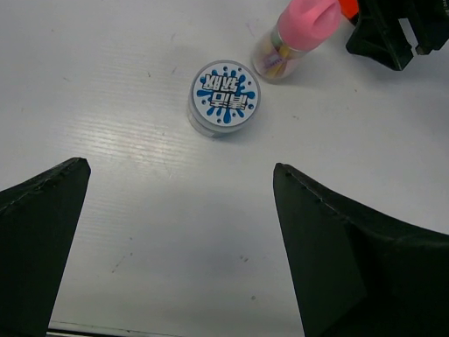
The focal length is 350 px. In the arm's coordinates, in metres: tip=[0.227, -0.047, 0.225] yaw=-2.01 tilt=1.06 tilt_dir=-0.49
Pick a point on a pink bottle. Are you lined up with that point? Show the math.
Pink bottle: pixel (310, 19)
Spot straight below the gripper: (170, 180)
Gap right in the image ≈ 0.100 m
Gap up in the image ≈ 0.117 m
Image right, in the arm's axes = (cos(yaw), sin(yaw)) = (cos(-2.01), sin(-2.01)) = (-0.425, -0.905)
Image up, in the arm's axes = (-sin(yaw), cos(yaw)) = (0.905, -0.425)
Move = gap right × image right + gap up × image up = 0.100 × (-0.425, -0.905) + 0.117 × (0.905, -0.425) = (0.063, -0.140) m
Goal = tip + move = (0.227, -0.047) + (0.063, -0.140) = (0.290, -0.187) m
Length of the move = √(0.063² + (-0.140)²) = 0.154 m
Lined up (within 0.02 m)? 0.154 ≥ 0.02, so no
